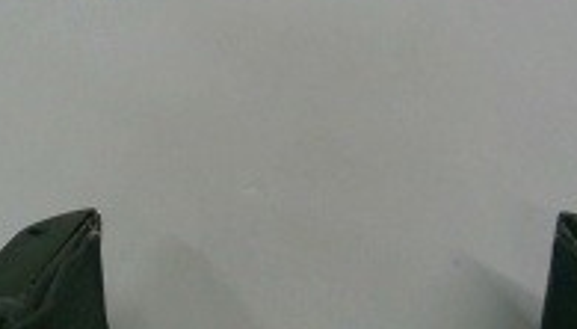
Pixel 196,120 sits 128 mm from the camera.
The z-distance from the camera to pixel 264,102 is 131 mm.
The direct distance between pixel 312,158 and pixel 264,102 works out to 16 mm.
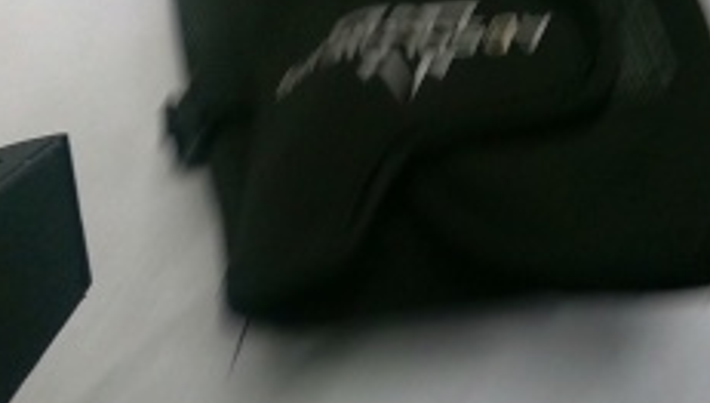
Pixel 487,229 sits 97 mm from the camera.
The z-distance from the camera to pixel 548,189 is 97 mm.
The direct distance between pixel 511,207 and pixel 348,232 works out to 24 mm.
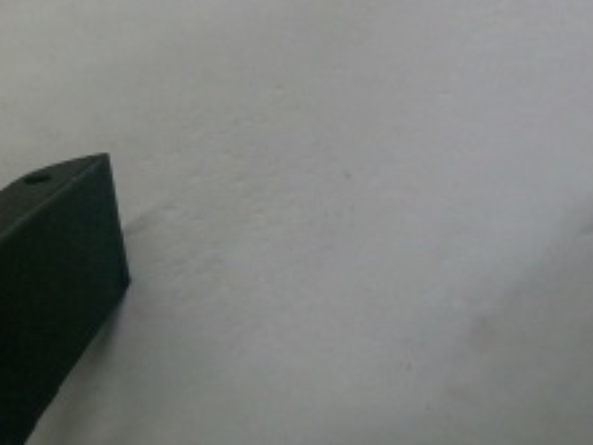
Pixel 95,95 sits 115 mm from the camera.
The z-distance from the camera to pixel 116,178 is 108 mm.
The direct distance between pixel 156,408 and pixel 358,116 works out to 60 mm.
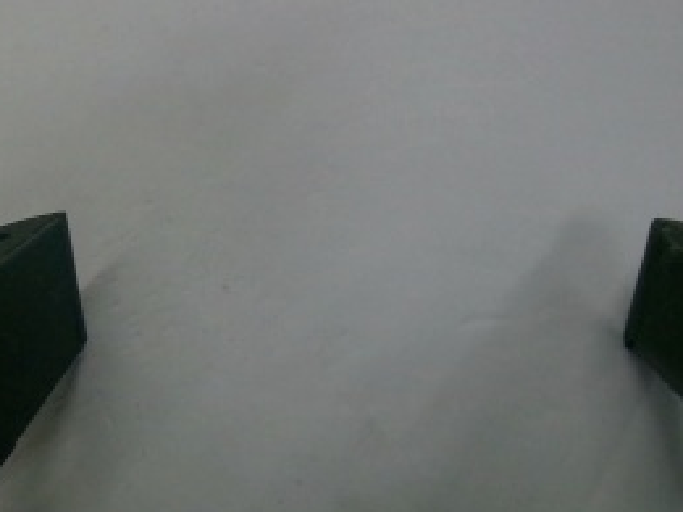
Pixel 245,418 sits 92 mm from the camera.
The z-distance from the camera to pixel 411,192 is 111 mm.
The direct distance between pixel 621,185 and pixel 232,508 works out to 94 mm.
